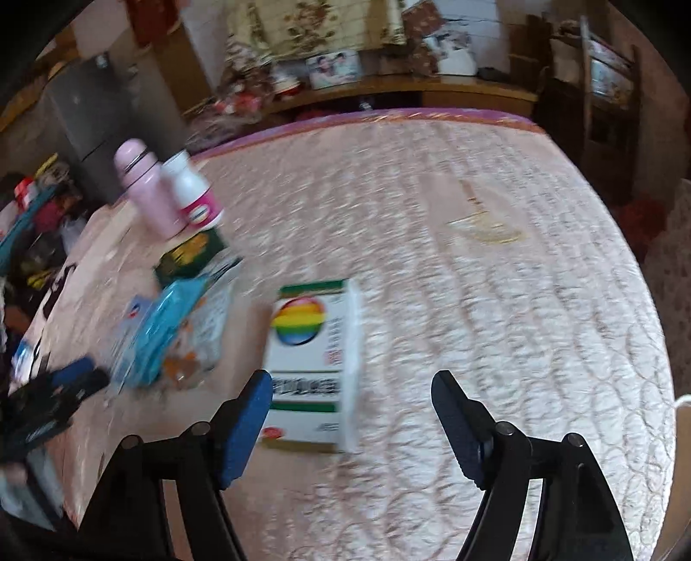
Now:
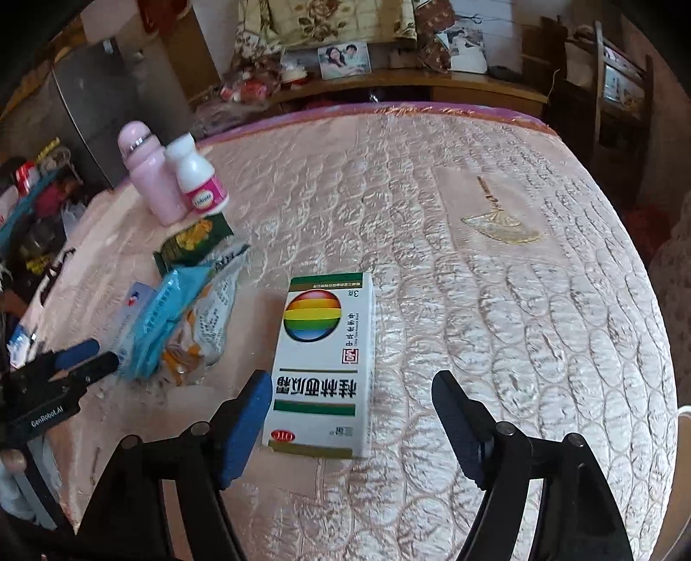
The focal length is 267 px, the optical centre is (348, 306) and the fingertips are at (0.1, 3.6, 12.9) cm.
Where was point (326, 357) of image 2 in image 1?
[313, 359]
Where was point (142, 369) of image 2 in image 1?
[144, 377]
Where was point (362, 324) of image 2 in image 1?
[347, 327]
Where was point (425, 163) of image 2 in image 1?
[411, 169]
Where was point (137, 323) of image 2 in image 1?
[139, 334]
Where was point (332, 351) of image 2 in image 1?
[318, 353]
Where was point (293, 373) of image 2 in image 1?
[283, 375]
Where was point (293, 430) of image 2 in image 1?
[283, 427]
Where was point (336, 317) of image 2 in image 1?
[322, 322]
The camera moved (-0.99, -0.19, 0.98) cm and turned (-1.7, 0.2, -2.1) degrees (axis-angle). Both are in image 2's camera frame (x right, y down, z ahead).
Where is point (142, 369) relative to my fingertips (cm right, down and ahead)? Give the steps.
In image 1: (144, 377)
Lens distortion: too large to triangulate
Depth ≈ 14.7 cm
Right of the camera ≈ -14.9 cm
Down from the camera ≈ 4.6 cm
Offset = (right, down, depth) − fingertips = (-14.9, 4.6, 14.7) − (0.1, 3.6, 12.9) = (-15.0, 1.0, 1.8) cm
Between the fingers? no
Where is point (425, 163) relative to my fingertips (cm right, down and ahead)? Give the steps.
In image 1: (411, 169)
Lens distortion: too large to triangulate
Depth ≈ 26.5 cm
Right of the camera ≈ 8.9 cm
Down from the camera ≈ -16.4 cm
Offset = (right, down, depth) − fingertips = (8.9, -16.4, 26.5) − (0.1, 3.6, 12.9) = (8.8, -20.0, 13.6) cm
Between the fingers? no
